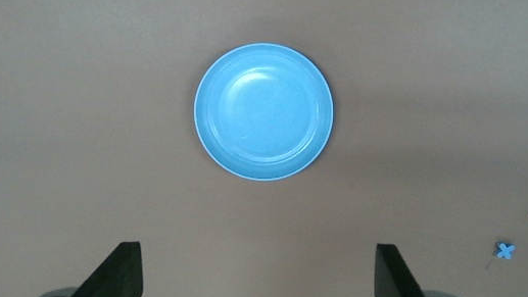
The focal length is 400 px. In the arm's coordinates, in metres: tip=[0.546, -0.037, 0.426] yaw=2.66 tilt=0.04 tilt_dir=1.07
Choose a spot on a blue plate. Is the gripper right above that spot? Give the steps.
Blue plate: pixel (262, 107)
Going straight down, the gripper lands at: (276, 122)
Offset right in the picture ≈ -0.020 m
Offset up in the picture ≈ 0.023 m
Picture right, in the arm's axes = (cos(yaw), sin(yaw)) = (cos(2.66), sin(2.66)) = (-0.886, 0.463)
Picture up, in the arm's axes = (-sin(yaw), cos(yaw)) = (-0.463, -0.886)
Move = offset right × picture right + offset up × picture up = -0.020 × (-0.886, 0.463) + 0.023 × (-0.463, -0.886) = (0.007, -0.030) m
Goal = tip + move = (0.546, -0.037) + (0.007, -0.030) = (0.553, -0.067) m
Length of the move = √(0.007² + (-0.030)²) = 0.031 m
Lined up (within 0.02 m)? 0.031 ≥ 0.02, so no
